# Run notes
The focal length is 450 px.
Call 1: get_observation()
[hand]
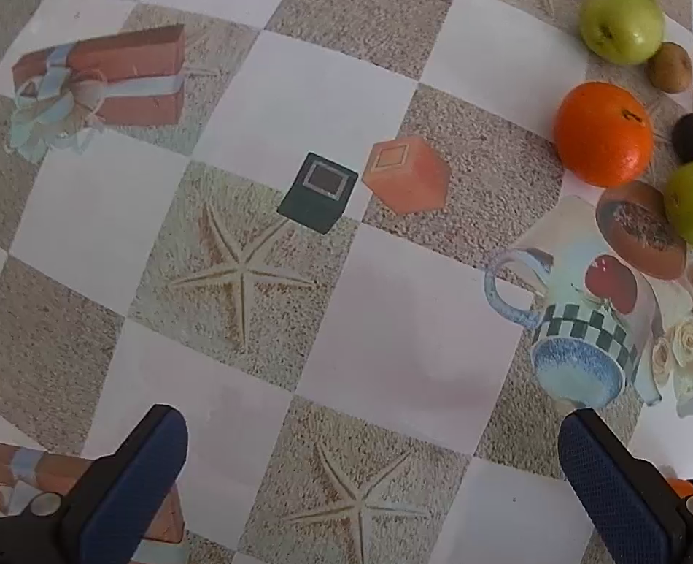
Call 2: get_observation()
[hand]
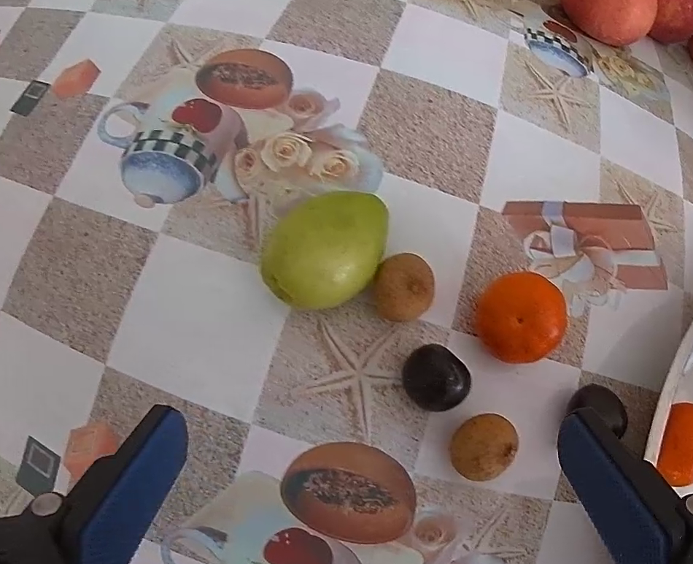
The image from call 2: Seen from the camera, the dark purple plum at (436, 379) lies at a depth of 15.8cm.
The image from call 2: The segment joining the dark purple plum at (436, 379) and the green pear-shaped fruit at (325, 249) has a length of 6.1cm.
